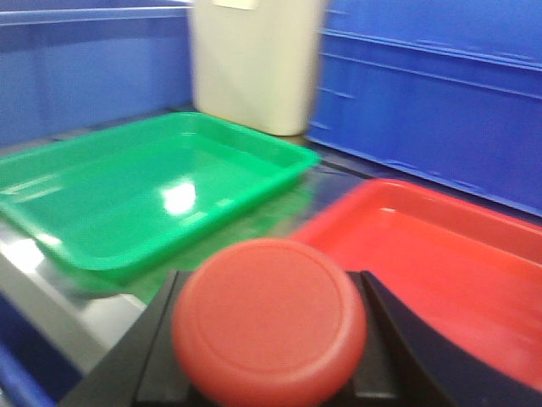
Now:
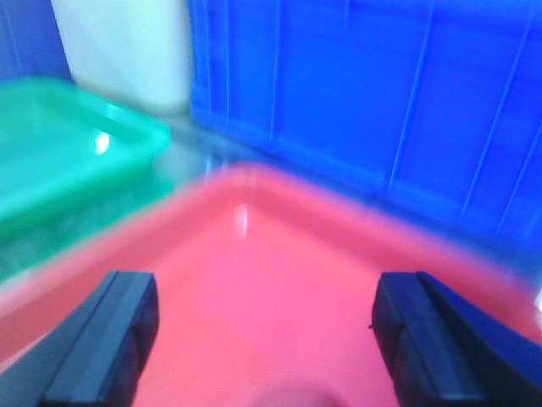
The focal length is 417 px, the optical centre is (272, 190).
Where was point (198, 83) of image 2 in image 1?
[320, 115]
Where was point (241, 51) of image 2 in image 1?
[367, 91]
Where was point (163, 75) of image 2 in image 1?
[288, 108]
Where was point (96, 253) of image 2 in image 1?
[322, 234]
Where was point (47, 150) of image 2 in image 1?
[218, 165]
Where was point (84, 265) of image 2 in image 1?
[317, 241]
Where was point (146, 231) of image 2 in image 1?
[343, 221]
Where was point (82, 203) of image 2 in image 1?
[268, 203]
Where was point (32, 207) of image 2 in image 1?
[250, 204]
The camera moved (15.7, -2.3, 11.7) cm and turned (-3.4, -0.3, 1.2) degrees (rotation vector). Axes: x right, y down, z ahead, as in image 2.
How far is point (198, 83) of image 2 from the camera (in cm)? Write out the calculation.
Same point in image 1: (320, 115)
Lens distortion: small
Without the rotation = (320, 115) rotated by (3.4, 0.3, -1.2) degrees = (321, 88)
Shift in x = 321 - 198 = 123 px
Pixels from centre = 321 - 272 = 49 px
Depth = (focal length * move right - pixels from centre * move ahead) / shift = (417 * 15.7 - 49 * 11.7) / 123 = (6546.9 - 573.3) / 123 = 5973.6 / 123 = 48.6 cm
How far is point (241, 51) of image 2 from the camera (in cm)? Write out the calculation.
Same point in image 1: (367, 91)
Lens distortion: small
Without the rotation = (367, 91) rotated by (3.4, 0.3, -1.2) degrees = (368, 62)
Shift in x = 368 - 241 = 127 px
Pixels from centre = 368 - 272 = 96 px
Depth = (focal length * move right - pixels from centre * move ahead) / shift = (417 * 15.7 - 96 * 11.7) / 127 = (6546.9 - 1123.2) / 127 = 5423.7 / 127 = 42.7 cm
